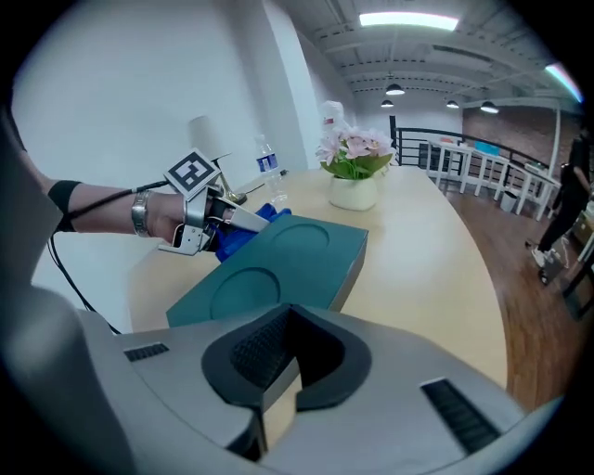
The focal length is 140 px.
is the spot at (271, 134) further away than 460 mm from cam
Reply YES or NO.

YES

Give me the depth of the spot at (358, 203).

The distance from the camera to the spot at (358, 203) comes out to 320 mm.

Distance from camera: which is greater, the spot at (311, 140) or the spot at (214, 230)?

Looking at the spot at (311, 140) and the spot at (214, 230), the one further back is the spot at (311, 140).

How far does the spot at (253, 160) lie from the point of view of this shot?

The spot at (253, 160) sits 935 mm from the camera.

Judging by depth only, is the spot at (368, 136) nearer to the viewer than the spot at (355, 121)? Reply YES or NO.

YES

